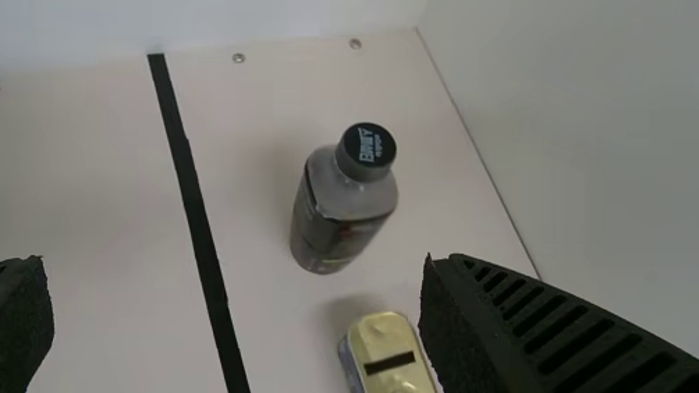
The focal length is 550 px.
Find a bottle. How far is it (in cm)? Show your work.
Location: (339, 215)
Edge pixels: (300, 185), (392, 212)
Size in the image = sqrt((392 - 300)**2 + (212 - 185)**2) = 96 px
Physical size ~ 7.3 cm
Depth = focal length * physical size / size in the image = 550 * 7.3 / 96 = 41.8 cm
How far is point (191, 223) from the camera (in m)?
0.513
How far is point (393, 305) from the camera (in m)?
0.503
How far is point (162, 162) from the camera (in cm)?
53.7
